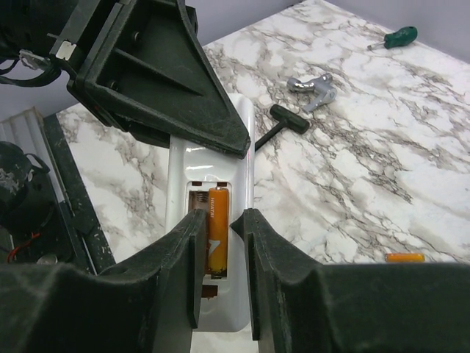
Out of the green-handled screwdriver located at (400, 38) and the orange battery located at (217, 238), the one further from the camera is the green-handled screwdriver.
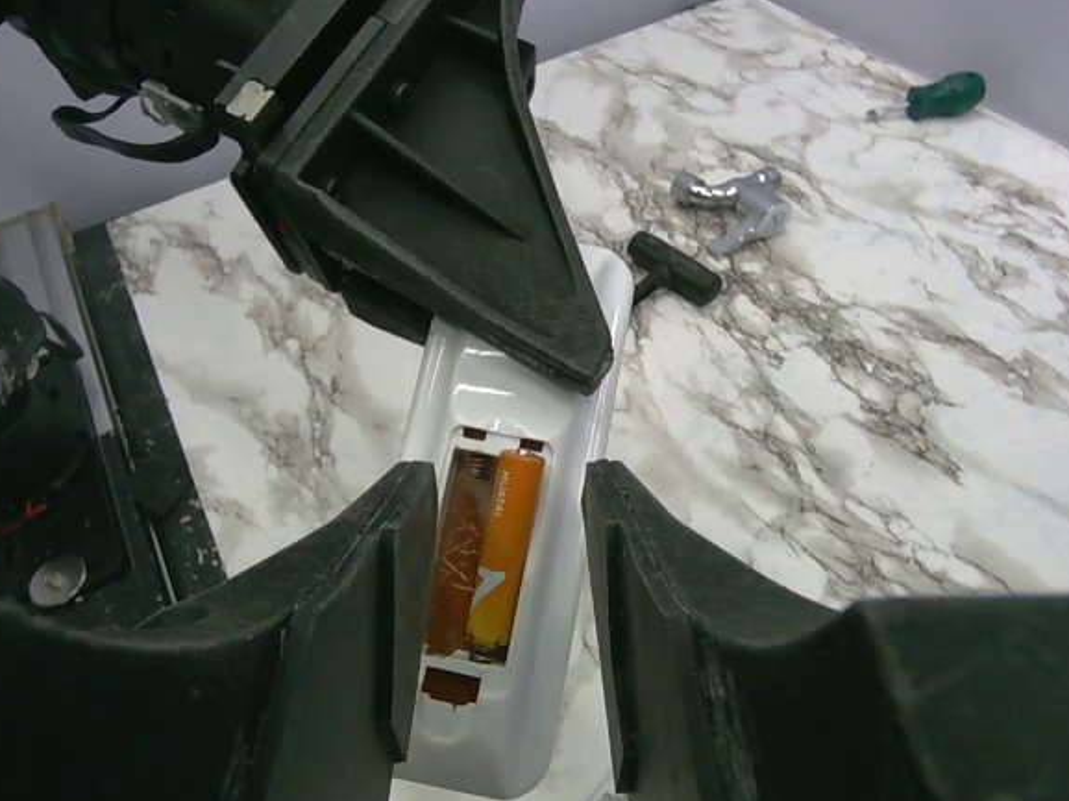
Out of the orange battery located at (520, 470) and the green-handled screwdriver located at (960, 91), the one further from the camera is the green-handled screwdriver.
